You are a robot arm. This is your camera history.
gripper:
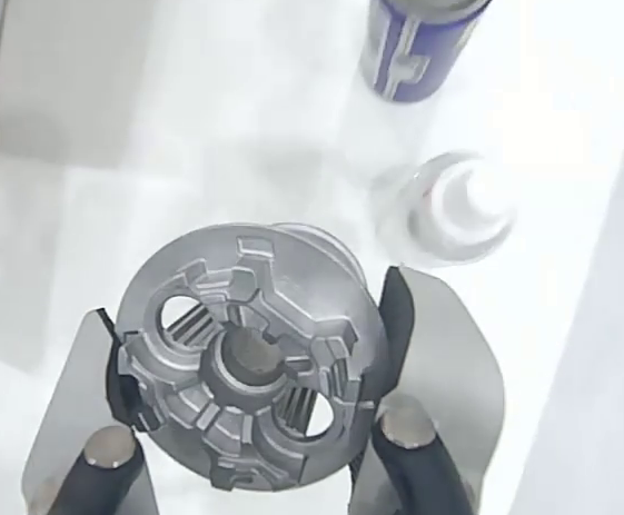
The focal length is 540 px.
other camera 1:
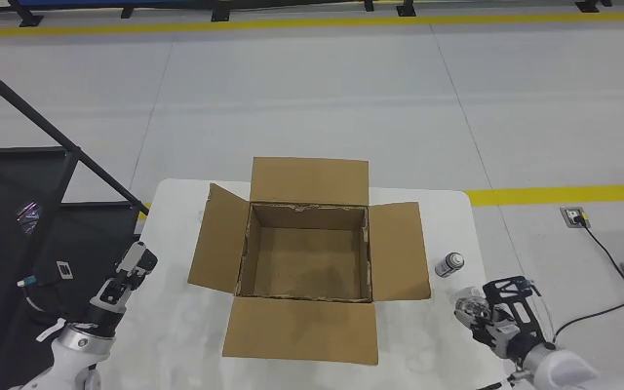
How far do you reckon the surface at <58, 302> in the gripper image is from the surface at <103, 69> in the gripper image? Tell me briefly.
approx 0.134 m
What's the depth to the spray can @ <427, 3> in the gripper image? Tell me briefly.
Roughly 0.187 m from the viewpoint.
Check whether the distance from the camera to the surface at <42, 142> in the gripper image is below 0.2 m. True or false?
False.
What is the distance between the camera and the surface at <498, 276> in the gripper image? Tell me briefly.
0.280 m, roughly.
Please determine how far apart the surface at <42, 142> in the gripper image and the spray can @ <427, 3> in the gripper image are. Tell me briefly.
They're about 0.224 m apart.
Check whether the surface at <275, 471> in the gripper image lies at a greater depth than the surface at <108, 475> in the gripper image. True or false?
True.
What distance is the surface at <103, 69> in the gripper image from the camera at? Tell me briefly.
Estimated at 0.296 m.
